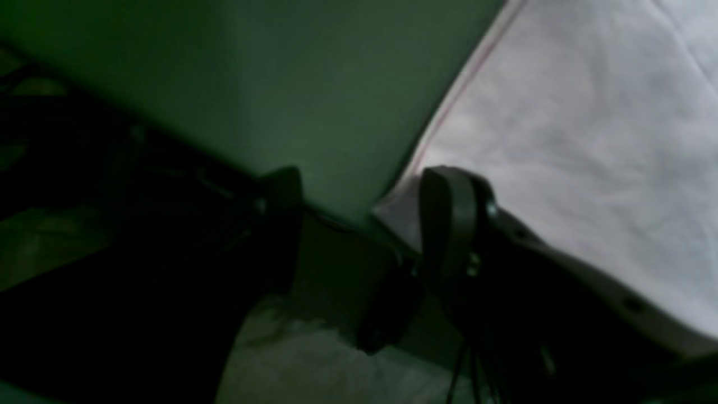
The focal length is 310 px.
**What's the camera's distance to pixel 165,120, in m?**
About 0.116 meters.

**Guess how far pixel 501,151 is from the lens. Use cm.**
About 13.1 centimeters.

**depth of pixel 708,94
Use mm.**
About 132 millimeters.

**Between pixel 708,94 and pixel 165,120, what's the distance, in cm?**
About 23.0 centimeters.

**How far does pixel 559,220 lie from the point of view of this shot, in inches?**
About 5.5 inches.

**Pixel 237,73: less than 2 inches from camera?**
No.

